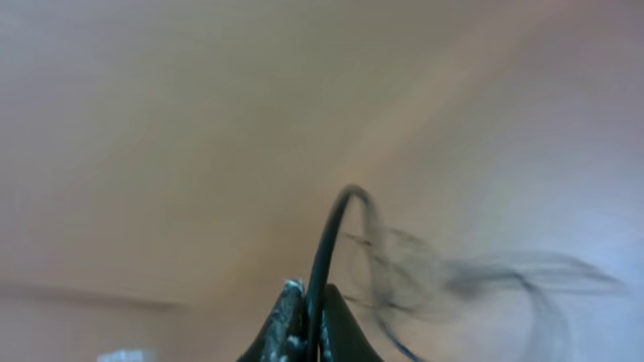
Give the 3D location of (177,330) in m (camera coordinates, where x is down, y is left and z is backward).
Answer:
(0.496, 0.463, -1.062)

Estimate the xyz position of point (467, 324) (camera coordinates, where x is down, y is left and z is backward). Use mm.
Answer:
(201, -206, -449)

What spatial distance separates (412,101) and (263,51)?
308mm

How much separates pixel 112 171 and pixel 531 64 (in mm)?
749

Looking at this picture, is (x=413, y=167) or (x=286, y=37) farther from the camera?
(x=413, y=167)

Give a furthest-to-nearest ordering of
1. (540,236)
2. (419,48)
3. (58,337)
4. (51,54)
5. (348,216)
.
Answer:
(58,337) → (348,216) → (419,48) → (51,54) → (540,236)

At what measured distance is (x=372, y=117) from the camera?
2.211 ft

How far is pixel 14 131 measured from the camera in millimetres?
521

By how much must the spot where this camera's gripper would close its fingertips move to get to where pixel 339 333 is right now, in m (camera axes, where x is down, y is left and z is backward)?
(-0.004, -0.004, 0.030)

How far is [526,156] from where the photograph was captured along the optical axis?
463 millimetres

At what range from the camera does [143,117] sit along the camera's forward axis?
552mm

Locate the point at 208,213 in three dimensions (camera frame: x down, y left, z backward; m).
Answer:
(0.081, 0.258, -0.765)

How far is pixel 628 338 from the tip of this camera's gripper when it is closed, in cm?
42.2

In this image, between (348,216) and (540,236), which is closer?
(540,236)

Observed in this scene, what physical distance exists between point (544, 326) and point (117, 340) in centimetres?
106.9

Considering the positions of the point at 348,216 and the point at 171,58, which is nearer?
the point at 171,58

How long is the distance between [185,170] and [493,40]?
621 millimetres

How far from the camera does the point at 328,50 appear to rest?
21.65 inches

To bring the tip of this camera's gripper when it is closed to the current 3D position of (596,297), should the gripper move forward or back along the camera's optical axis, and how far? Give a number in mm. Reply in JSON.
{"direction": "forward", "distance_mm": 268}

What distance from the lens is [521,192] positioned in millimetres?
453

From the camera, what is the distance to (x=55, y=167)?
0.58 metres

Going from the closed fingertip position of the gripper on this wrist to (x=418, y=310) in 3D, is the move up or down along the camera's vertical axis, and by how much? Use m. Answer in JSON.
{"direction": "down", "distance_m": 0.169}

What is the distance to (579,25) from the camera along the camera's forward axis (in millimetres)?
469

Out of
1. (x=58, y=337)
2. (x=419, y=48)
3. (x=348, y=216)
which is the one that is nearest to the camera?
(x=419, y=48)

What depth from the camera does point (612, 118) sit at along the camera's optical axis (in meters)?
0.41

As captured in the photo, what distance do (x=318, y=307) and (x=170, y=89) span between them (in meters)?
0.54

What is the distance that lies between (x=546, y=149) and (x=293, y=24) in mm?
410
